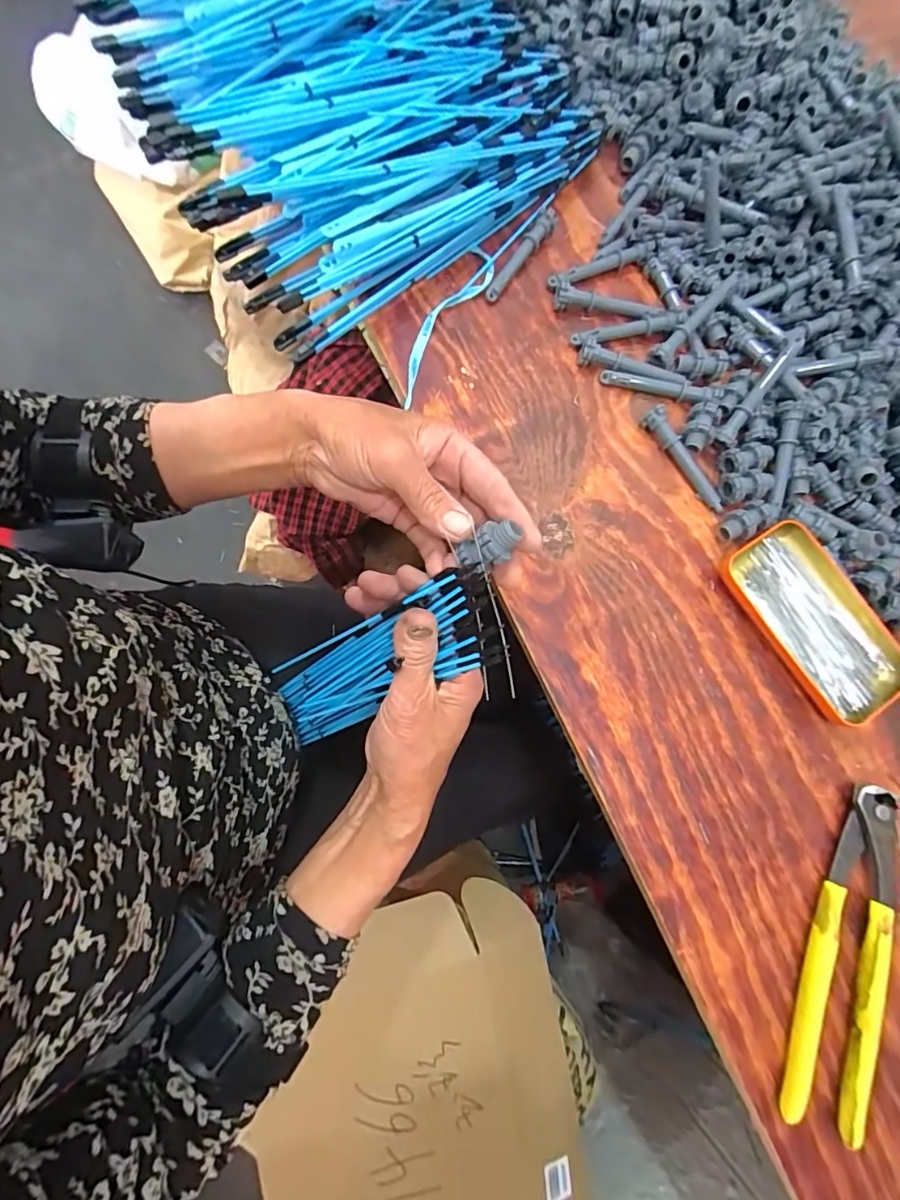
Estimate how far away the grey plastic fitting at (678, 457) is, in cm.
39.4
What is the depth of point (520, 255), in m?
0.423
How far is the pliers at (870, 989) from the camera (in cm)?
32.4
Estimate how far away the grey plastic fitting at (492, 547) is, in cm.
28.2
